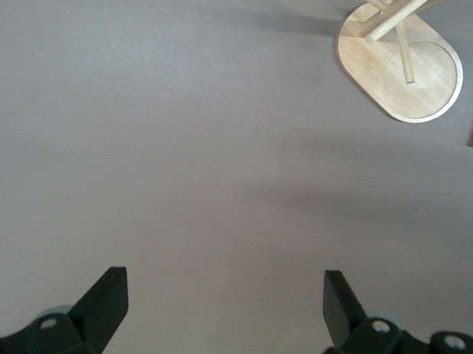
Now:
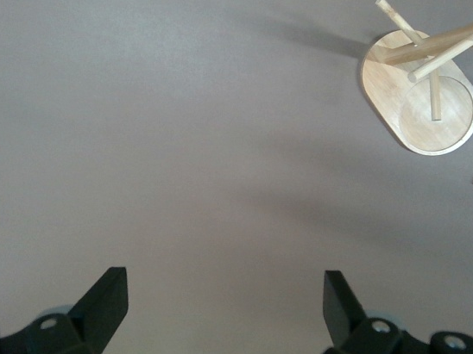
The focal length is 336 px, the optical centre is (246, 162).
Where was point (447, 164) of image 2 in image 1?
[438, 130]
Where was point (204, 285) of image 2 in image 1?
[214, 280]
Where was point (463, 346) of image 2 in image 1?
on the gripper
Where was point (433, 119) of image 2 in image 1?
[407, 82]
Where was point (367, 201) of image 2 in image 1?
[362, 177]
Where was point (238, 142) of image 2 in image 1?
[227, 135]
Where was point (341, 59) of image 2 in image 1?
[316, 40]
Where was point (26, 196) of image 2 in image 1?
[32, 215]
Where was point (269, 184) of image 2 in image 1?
[263, 173]
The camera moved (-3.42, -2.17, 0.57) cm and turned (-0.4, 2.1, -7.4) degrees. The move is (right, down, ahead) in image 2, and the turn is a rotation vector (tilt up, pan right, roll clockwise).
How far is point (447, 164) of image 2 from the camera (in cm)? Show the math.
Same point in image 1: (438, 130)
Lens distortion: small
With the camera's turn undone = (438, 130) rotated by (0.4, -2.1, 7.4) degrees = (425, 152)
Shift in x = 425 - 447 = -22 px
Pixels from centre = 425 - 246 = 179 px
Depth = (focal length * move right - pixels from centre * move ahead) / shift = (336 * (-3.42) - 179 * 0.57) / (-22) = (-1149.12 - 102.03) / (-22) = -1251.15 / (-22) = 56.9 cm
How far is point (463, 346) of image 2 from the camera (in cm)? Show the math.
Same point in image 1: it moves with the camera, so can't triangulate
Depth by eye ≈ 9.3 cm
